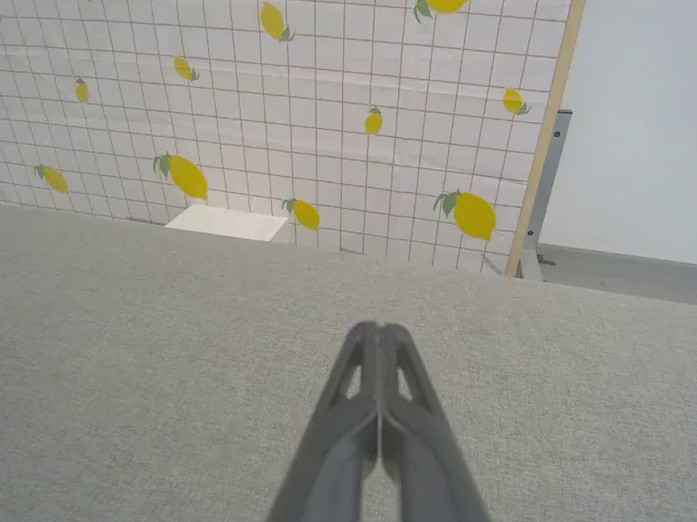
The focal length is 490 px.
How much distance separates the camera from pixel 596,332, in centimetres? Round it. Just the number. 36
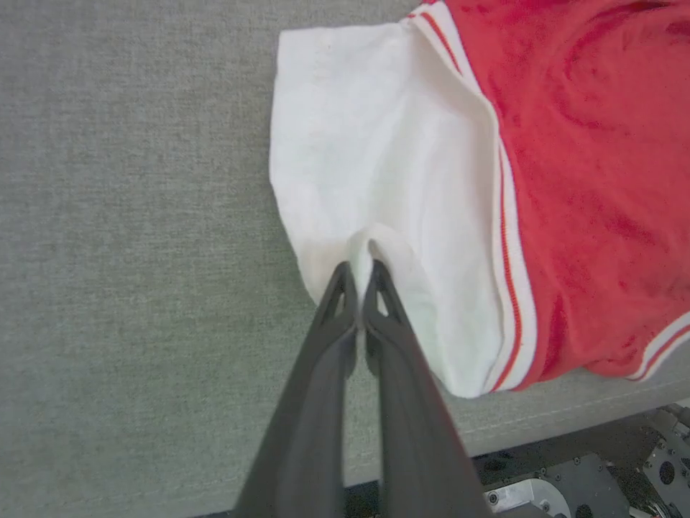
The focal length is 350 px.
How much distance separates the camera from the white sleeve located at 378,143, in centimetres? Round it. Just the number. 14
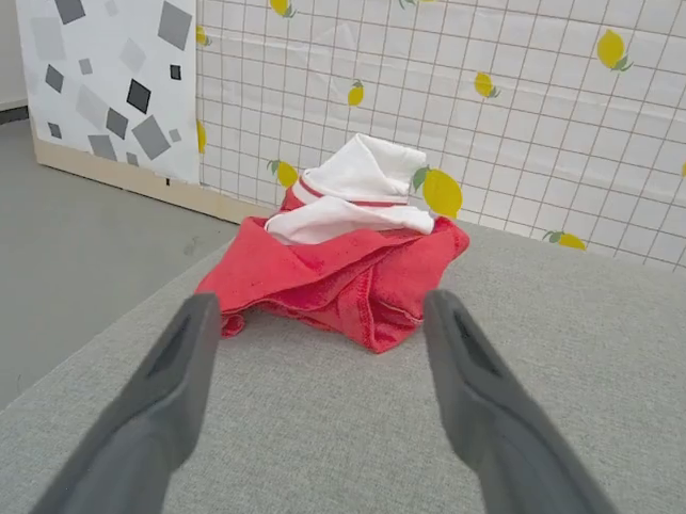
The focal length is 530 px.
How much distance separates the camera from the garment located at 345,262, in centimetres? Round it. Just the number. 31
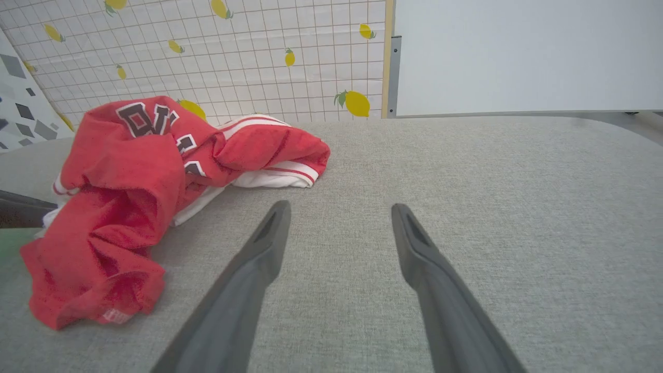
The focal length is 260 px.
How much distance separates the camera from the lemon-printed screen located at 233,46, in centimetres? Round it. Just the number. 78
